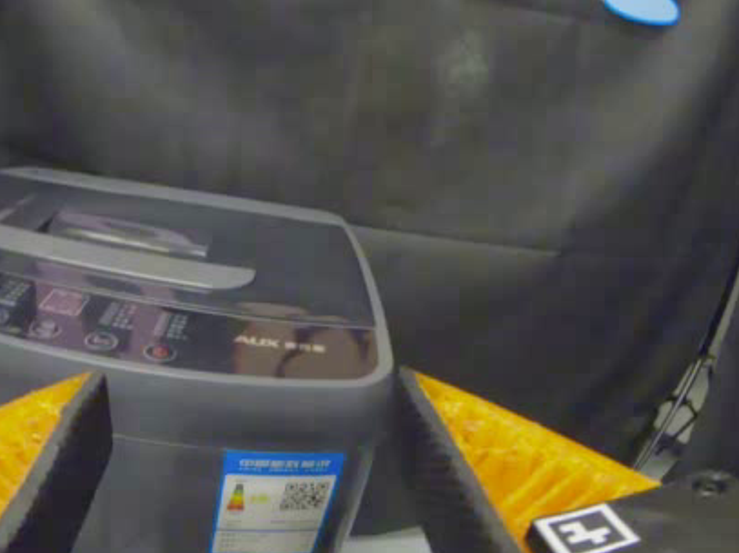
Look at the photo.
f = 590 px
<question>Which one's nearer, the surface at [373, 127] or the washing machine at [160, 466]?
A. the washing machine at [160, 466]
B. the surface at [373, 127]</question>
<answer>A</answer>
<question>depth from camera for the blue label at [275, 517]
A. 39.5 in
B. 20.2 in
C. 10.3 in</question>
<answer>C</answer>
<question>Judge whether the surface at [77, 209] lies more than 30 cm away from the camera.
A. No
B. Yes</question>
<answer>B</answer>
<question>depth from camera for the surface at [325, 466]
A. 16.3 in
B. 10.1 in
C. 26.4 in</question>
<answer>B</answer>
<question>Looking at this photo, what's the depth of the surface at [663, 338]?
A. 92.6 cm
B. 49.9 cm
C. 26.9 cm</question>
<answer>A</answer>
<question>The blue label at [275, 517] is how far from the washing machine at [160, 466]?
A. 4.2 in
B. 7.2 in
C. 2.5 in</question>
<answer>C</answer>
